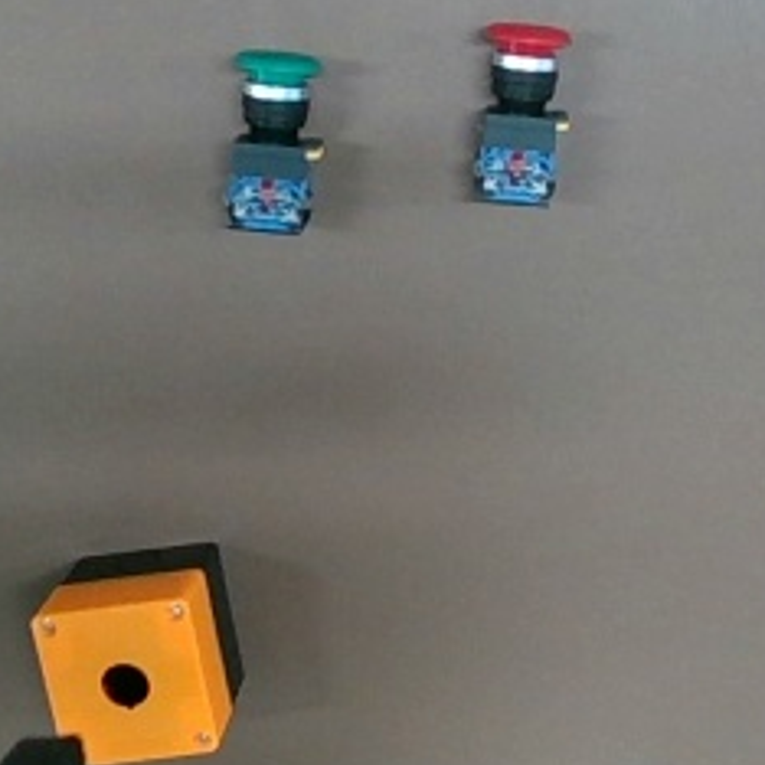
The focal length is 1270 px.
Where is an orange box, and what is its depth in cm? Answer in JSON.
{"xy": [135, 645], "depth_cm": 56.8}
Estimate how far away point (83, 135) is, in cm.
57.8
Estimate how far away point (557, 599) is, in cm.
63.7
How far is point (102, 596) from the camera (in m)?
0.576
